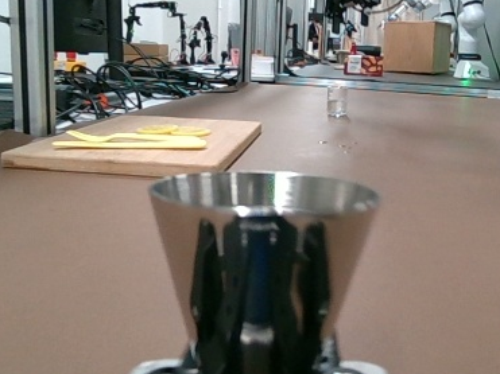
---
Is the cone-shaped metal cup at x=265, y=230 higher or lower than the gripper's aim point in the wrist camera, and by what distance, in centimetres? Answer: Up 5.2 centimetres
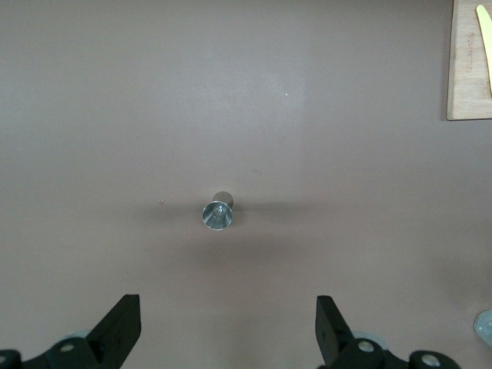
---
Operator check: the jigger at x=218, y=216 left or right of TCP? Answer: Left
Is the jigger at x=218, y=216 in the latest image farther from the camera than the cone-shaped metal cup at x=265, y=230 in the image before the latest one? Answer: Yes
